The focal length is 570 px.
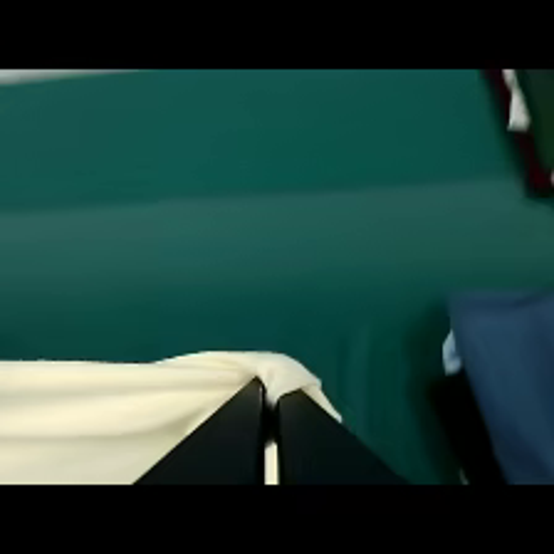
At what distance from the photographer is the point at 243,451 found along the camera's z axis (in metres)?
0.117

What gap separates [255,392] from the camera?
15.2 centimetres

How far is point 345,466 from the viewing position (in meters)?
0.109

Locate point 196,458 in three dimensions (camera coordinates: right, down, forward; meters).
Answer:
(-0.009, 0.030, 0.113)

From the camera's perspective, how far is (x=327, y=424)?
0.423ft

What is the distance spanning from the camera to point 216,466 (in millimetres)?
110

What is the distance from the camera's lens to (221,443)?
12.0 centimetres

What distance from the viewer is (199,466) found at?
11.0 cm

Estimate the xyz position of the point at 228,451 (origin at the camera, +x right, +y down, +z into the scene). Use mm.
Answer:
(-2, 29, 116)

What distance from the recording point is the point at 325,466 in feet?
0.357

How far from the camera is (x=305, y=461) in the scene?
0.112 metres

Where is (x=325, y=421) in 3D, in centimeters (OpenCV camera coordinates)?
(1.9, 2.6, 13.0)
